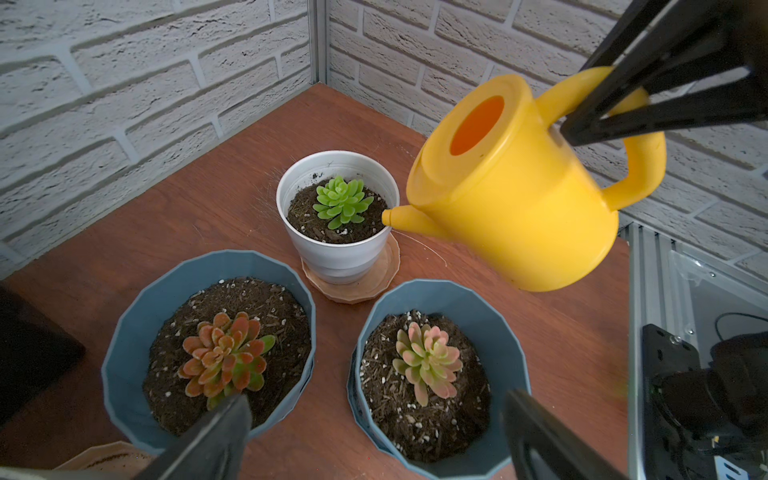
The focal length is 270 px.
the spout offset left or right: 20 millimetres right
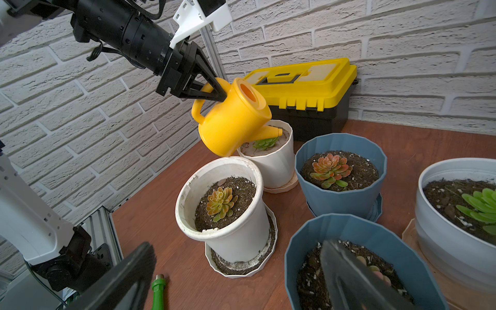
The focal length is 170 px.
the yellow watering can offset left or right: 13 millimetres left
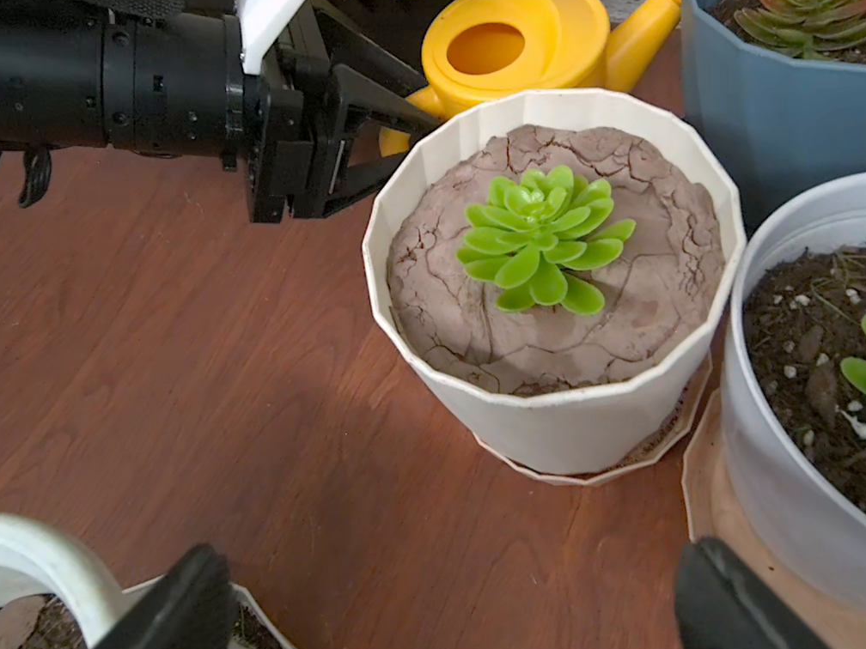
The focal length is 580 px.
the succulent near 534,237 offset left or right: 27 millimetres right
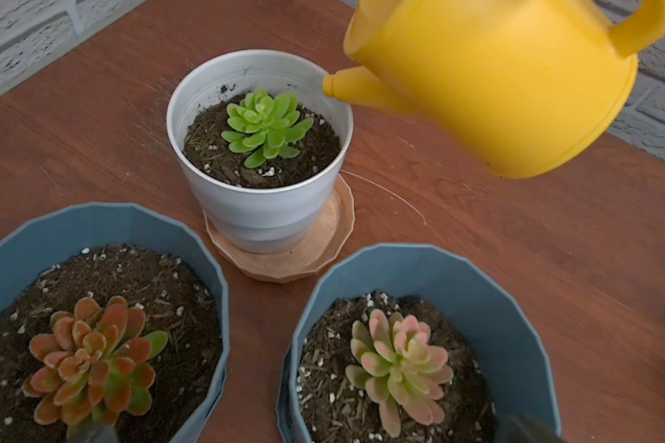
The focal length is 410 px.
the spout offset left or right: 23 millimetres right
